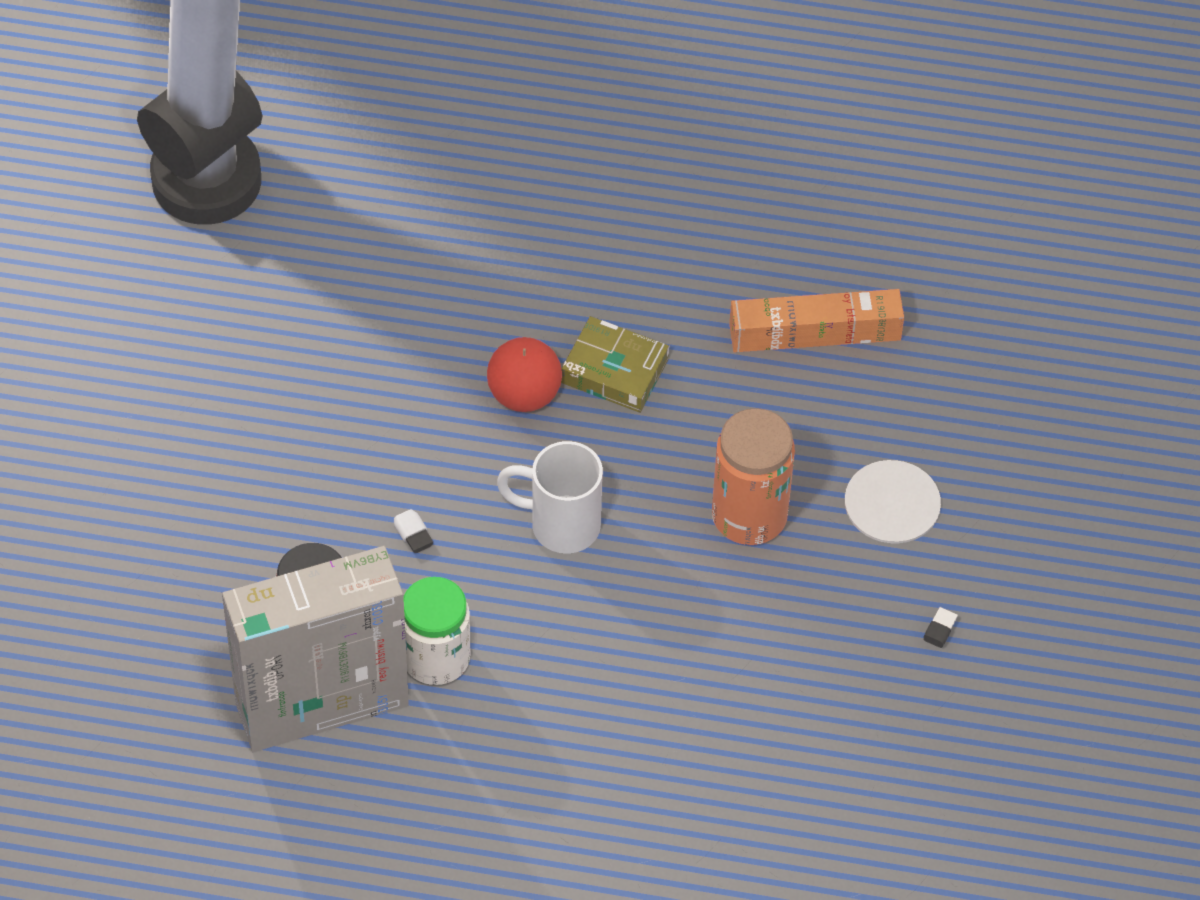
Prompt: What's the straight distance from the coaster located at x=892, y=501 over to the box located at x=317, y=648? Give it in feet. No need to be exact. Answer in JSON.
Response: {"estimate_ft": 2}

Prompt: Find the depth of the coaster located at x=892, y=501. Give it in feet. No need to be exact. Answer in JSON.
Response: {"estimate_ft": 13}

Prompt: Report the point-to-point distance between the spot at x=346, y=679 and the spot at x=266, y=152. Give it in feet. No need to be exact. Answer in JSON.
Response: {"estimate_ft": 2}

Prompt: What is the depth value of the spot at x=346, y=679? Give it in feet. No need to be exact. Answer in JSON.
Response: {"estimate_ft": 12}

Prompt: Along the viewing direction, how far away is the box located at x=317, y=648? Give it in feet. No need to be exact. Answer in JSON.
Response: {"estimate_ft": 12}

Prompt: Q: distance between the spot at x=309, y=295 and the jar located at x=753, y=476? Give it in feet. No need to be exact. Answer in JSON.
Response: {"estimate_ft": 2}

Prompt: Say whether the jar located at x=753, y=476 is located less than 20 feet from the camera that shot this. Answer in JSON.
Response: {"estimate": true}

Prompt: What depth would a depth sensor at the camera report for the spot at x=266, y=152? Give it in feet. No need to be exact. Answer in JSON.
Response: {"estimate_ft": 14}

